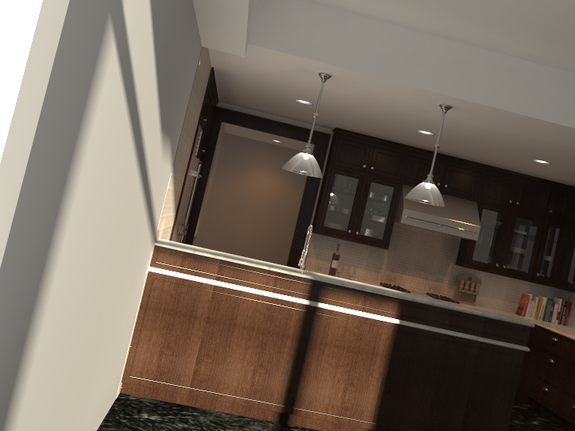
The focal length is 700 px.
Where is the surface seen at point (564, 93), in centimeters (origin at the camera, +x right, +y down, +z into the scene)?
(208, -92, 512)

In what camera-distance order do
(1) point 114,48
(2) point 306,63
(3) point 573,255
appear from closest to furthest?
(1) point 114,48 → (2) point 306,63 → (3) point 573,255

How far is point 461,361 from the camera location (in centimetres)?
518

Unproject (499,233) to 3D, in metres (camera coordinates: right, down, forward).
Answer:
(2.53, 0.22, 8.27)

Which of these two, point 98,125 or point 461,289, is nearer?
point 98,125

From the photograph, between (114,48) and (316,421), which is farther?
(316,421)

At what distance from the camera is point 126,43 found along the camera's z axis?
7.72 ft

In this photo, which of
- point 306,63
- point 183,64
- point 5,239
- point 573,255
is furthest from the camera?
point 573,255

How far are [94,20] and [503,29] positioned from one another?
3.38 m

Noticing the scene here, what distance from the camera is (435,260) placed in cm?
852

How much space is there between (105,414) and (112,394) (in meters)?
0.16

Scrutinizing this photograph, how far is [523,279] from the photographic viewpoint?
8300 mm

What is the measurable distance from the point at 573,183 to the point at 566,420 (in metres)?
2.75

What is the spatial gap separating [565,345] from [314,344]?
3497 mm

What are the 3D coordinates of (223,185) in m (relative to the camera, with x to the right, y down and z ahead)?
(-1.07, -0.51, 11.83)

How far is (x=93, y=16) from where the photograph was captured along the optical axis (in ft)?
6.07

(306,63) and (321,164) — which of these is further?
(321,164)

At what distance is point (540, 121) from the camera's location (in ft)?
16.9

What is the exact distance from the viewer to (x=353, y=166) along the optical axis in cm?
812

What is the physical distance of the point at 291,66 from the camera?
5343 millimetres

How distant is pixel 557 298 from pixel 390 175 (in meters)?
2.66

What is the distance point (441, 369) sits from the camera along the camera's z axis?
5.17 m

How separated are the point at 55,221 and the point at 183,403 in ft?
11.0
